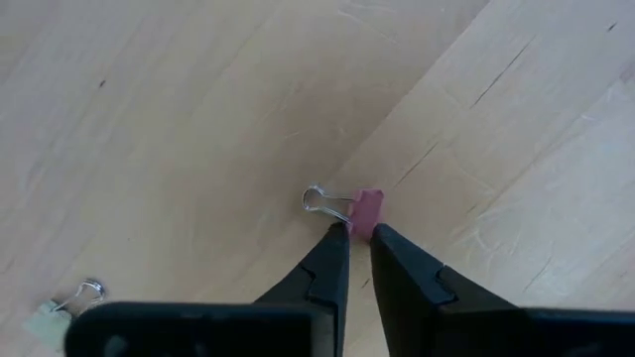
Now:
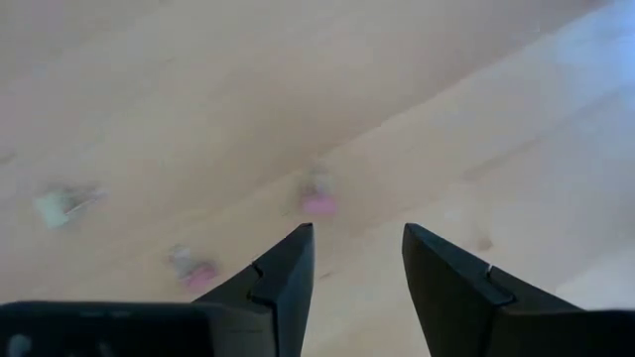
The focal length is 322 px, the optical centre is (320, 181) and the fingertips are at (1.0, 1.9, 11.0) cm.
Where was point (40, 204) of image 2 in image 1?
[32, 328]
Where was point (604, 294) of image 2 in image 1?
out of view
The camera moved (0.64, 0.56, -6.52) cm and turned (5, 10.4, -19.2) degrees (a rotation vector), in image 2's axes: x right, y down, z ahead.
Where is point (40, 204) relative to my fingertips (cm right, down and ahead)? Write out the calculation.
Match in image 1: (32, 328)
Lens distortion: small
Corrected for the turn = (32, 328) rotated by (-5, -10.4, 19.2) degrees = (-161, 257)
Parallax in x = -161 - 40 = -201 px
Pixels from centre = -161 - 320 = -481 px
Depth = (focal length * move right - pixels from centre * move ahead) / parallax = (322 * 0.64 - (-481) * (-6.52)) / (-201) = (206.08 - 3136.12) / (-201) = -2930.04 / (-201) = 14.6 cm
Right of the camera ≈ -12.9 cm
Down from the camera ≈ 1.1 cm
Offset = (right, down, depth) - fingertips = (-12.9, 1.1, 14.6) - (1.0, 1.9, 11.0) = (-13.9, -0.8, 3.6) cm
If I closed now, would that point be between the fingertips? no
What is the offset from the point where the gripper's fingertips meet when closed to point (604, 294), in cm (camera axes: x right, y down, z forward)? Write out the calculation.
Match in image 1: out of view, so can't triangulate
Depth by eye ≈ 21.6 cm
Right of the camera ≈ 19.3 cm
Down from the camera ≈ 7.6 cm
Offset = (right, down, depth) - fingertips = (19.3, 7.6, 21.6) - (1.0, 1.9, 11.0) = (18.3, 5.7, 10.6) cm
If I closed now, would that point be between the fingertips? no
